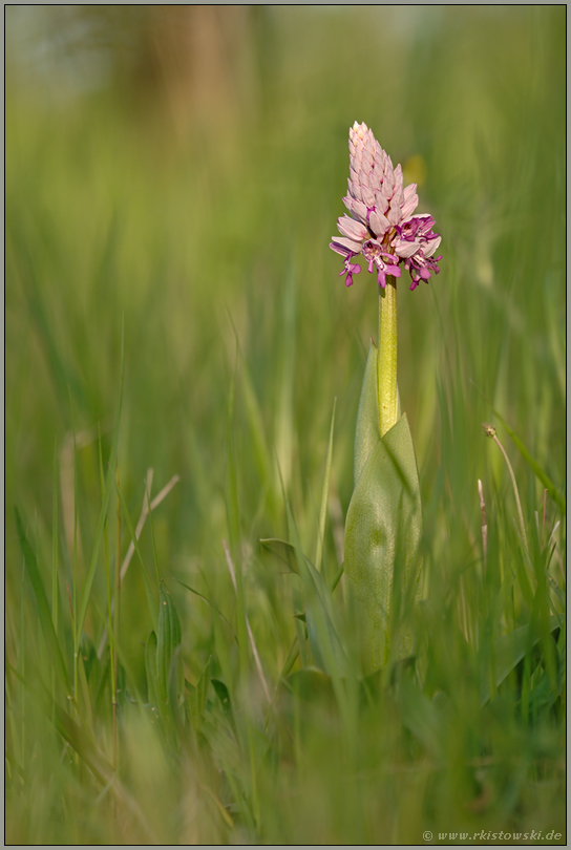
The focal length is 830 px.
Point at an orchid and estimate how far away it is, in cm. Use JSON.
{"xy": [380, 400], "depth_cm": 36.1}
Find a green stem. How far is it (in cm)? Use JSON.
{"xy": [387, 356], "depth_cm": 35.8}
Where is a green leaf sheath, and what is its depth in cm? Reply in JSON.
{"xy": [380, 524], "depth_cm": 35.0}
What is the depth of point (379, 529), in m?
0.351
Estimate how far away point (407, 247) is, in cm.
35.3
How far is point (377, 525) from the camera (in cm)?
35.0
